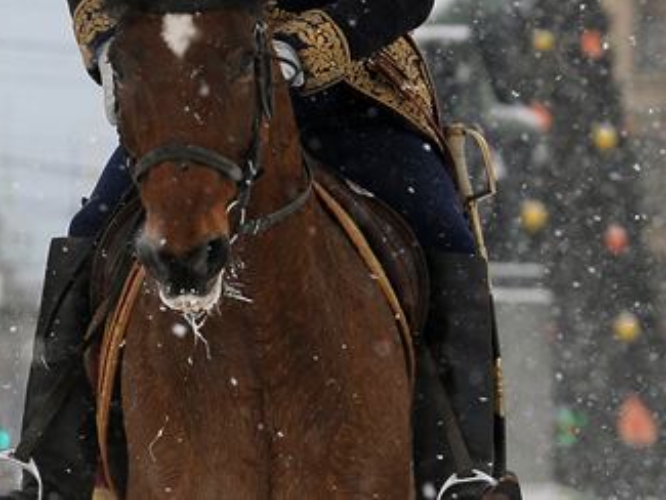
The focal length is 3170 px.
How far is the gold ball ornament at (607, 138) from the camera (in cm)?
3381.2
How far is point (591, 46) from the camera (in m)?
33.688
